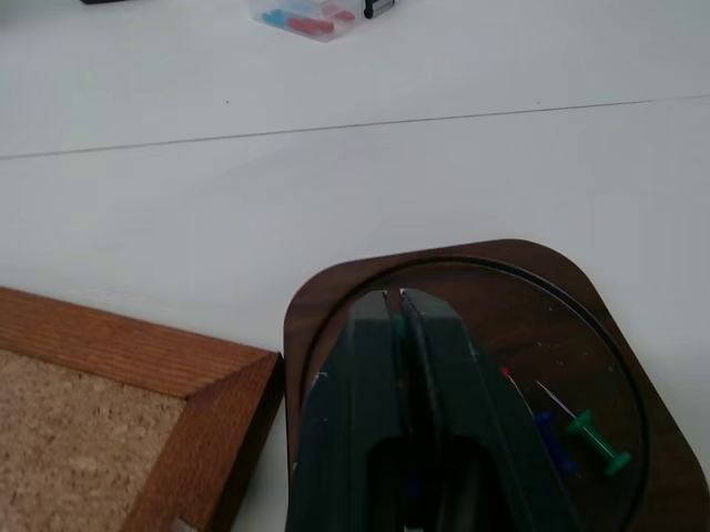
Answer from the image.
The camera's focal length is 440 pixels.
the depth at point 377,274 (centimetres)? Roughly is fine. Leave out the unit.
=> 15
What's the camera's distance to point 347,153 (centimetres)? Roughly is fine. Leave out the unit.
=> 20
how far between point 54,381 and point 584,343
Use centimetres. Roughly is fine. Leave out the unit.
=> 16
